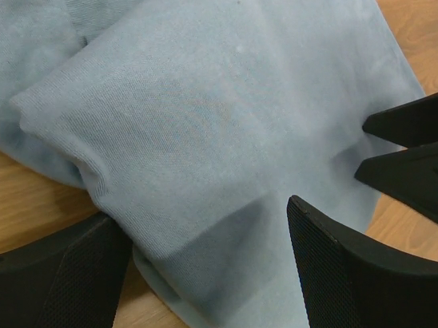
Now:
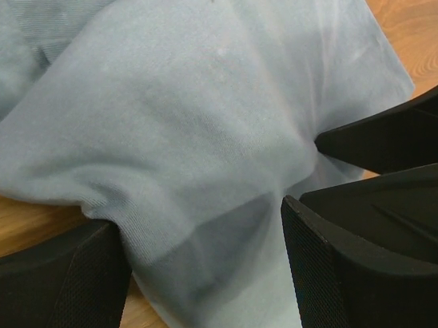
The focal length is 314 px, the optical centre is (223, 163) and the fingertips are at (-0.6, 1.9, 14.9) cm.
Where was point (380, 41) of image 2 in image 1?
[397, 54]
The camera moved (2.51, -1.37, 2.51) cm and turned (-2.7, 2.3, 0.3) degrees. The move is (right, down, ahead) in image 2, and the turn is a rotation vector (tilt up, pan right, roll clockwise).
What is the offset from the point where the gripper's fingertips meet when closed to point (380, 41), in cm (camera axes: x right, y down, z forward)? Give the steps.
Match in image 1: (397, 54)
Lens distortion: too large to triangulate
Estimated depth ≈ 27.5 cm
Right of the camera ≈ 13.9 cm
Down from the camera ≈ -10.9 cm
From the fingertips = (right, down, depth) - fingertips = (13.9, -10.9, 27.5) - (-0.6, 1.9, 14.9) = (14.5, -12.8, 12.6) cm
Between the fingers? no
